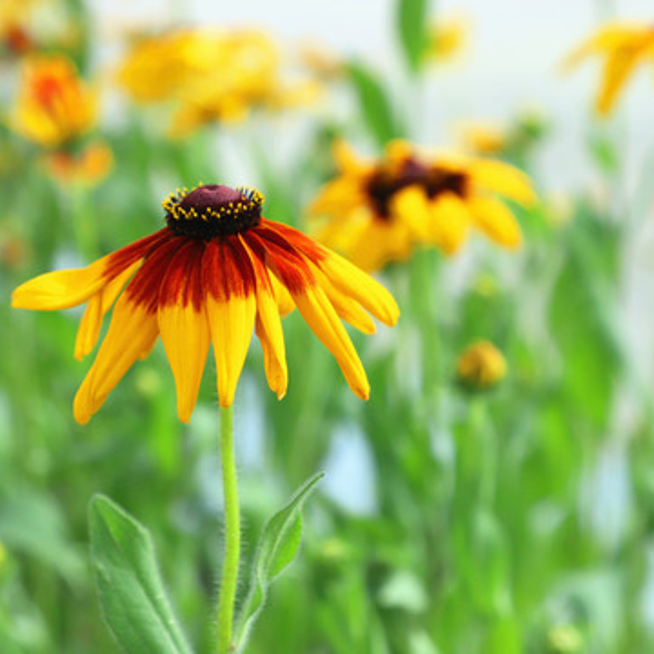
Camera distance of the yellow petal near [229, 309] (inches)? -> 12.5 inches.
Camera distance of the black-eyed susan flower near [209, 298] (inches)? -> 12.6 inches.
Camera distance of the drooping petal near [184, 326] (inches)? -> 12.7 inches.
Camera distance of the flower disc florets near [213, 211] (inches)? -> 13.0 inches.
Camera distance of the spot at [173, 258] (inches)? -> 13.1 inches.
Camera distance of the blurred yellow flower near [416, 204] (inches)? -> 19.4 inches.
